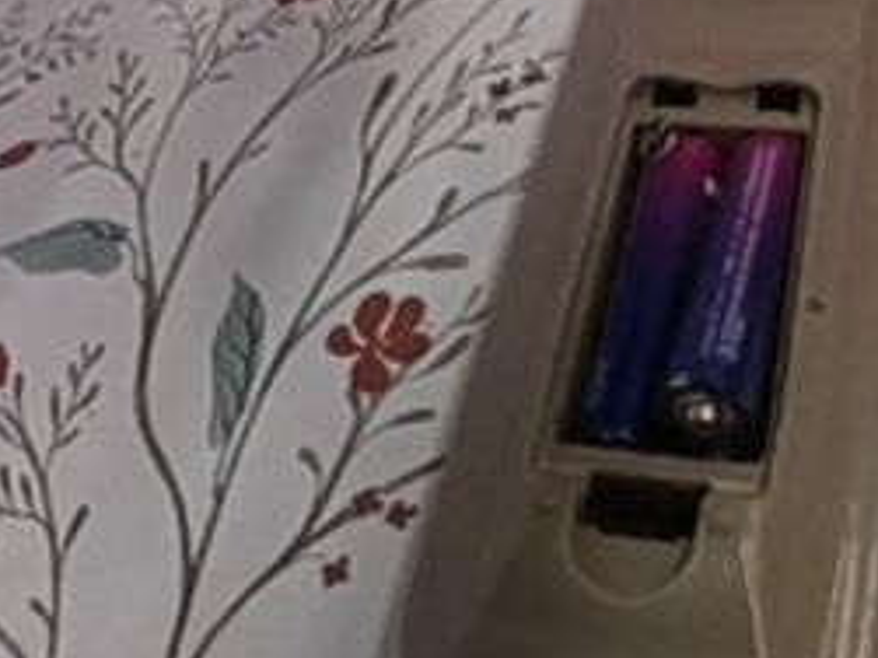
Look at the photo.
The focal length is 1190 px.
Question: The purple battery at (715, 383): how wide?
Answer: about 10 millimetres

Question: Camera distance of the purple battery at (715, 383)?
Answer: about 115 millimetres

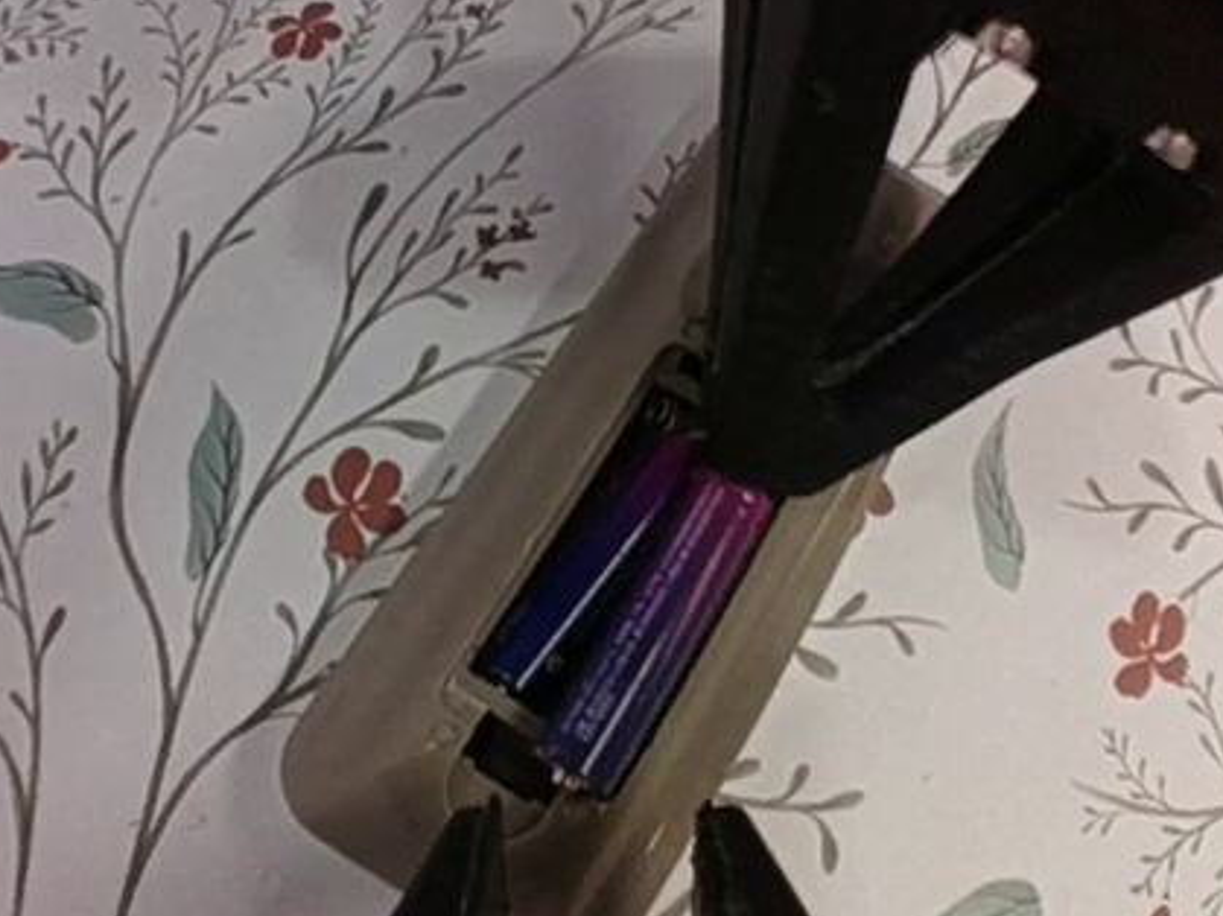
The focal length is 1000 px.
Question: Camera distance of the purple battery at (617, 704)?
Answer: about 104 millimetres

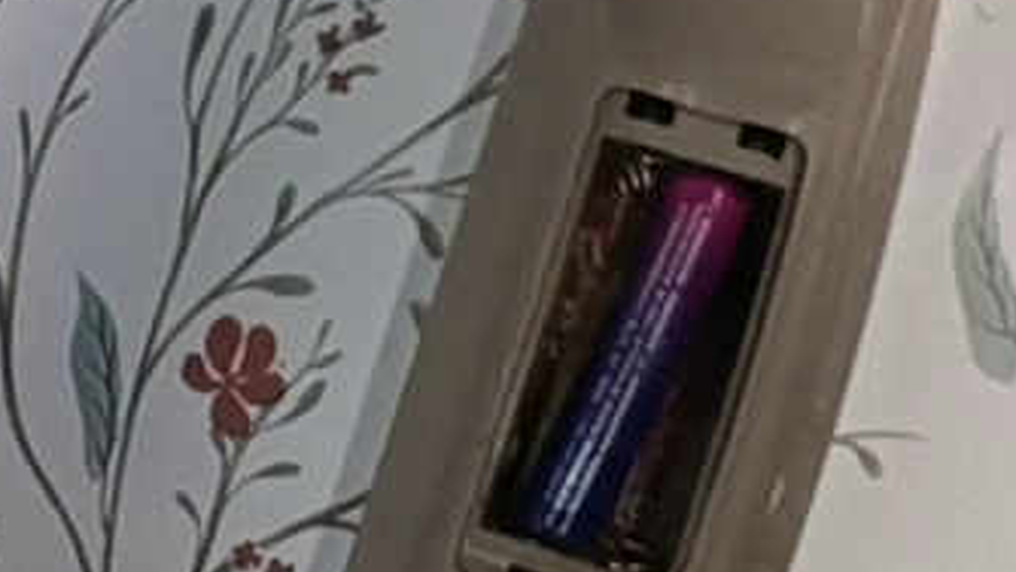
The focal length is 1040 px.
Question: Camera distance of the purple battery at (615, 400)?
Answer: about 110 millimetres

